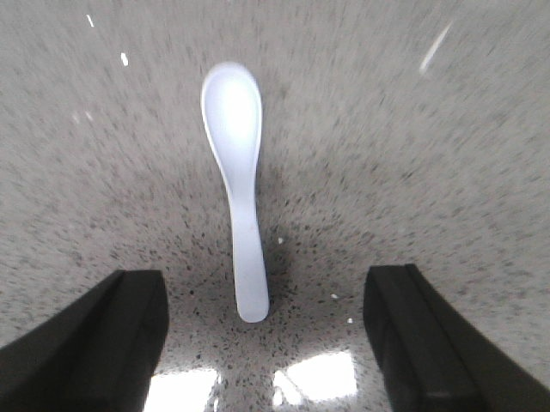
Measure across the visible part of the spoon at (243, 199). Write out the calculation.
Real span: about 16.2 cm
Endpoints: (225, 63), (259, 320)
Span in pixels = sqrt((259 - 225)^2 + (320 - 63)^2) = 259 px
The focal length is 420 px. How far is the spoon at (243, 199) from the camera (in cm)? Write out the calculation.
Depth = focal length * real span / span in pixels = 420 * 16.2 / 259 = 26.3 cm
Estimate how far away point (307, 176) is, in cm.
27.9
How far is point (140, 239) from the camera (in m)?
0.263
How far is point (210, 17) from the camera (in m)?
0.310
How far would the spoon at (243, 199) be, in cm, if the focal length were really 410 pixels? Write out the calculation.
Depth = focal length * real span / span in pixels = 410 * 16.2 / 259 = 25.6 cm
